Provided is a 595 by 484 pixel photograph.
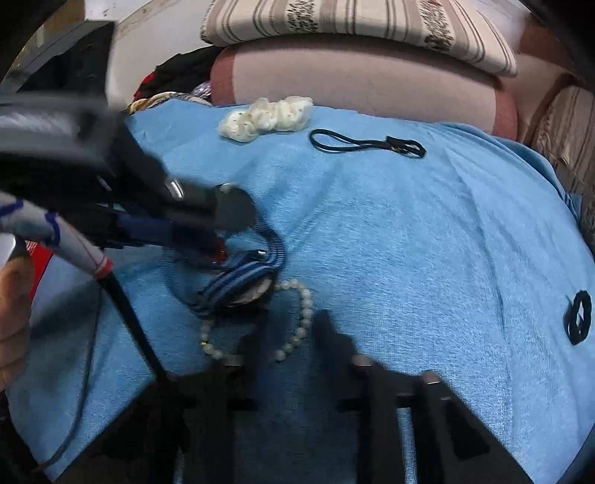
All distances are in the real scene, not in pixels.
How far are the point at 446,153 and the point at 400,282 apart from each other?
23.5 centimetres

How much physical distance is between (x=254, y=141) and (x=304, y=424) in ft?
0.960

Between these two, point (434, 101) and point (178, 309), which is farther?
point (434, 101)

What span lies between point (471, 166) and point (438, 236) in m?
0.175

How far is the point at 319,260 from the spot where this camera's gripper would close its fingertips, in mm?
41

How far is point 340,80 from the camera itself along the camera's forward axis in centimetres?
36.4

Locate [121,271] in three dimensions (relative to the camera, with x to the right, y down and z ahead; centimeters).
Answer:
(-13.6, 1.1, 14.3)

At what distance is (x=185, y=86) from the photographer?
0.478 metres

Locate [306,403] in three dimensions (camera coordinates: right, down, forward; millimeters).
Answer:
(6, 69, 92)

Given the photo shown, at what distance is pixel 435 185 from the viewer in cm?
19.0

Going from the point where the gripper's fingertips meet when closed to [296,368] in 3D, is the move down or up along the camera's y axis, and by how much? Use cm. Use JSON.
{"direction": "down", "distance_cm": 1.8}

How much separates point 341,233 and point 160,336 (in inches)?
5.42

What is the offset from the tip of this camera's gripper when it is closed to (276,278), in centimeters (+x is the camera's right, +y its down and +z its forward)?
(-1.1, -2.4, 0.4)

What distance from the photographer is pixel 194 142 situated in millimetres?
281

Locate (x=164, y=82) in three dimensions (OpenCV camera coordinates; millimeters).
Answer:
(-425, -576, 493)

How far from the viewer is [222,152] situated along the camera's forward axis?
252mm

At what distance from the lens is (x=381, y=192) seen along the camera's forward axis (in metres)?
0.183

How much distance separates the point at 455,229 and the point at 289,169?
15.8cm

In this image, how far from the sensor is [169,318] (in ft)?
0.402

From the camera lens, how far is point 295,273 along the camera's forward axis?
0.458 ft

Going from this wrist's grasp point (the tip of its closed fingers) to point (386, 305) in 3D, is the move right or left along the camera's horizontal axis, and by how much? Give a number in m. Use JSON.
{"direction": "right", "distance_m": 0.052}

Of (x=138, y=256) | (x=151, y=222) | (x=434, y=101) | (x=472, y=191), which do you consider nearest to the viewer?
(x=151, y=222)

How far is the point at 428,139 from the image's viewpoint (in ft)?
0.869

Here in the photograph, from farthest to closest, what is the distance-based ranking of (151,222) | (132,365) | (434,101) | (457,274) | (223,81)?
(223,81) → (434,101) → (457,274) → (132,365) → (151,222)

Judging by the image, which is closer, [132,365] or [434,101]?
[132,365]

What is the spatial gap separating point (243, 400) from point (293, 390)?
3.9 cm

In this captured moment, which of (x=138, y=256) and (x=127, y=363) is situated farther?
(x=138, y=256)
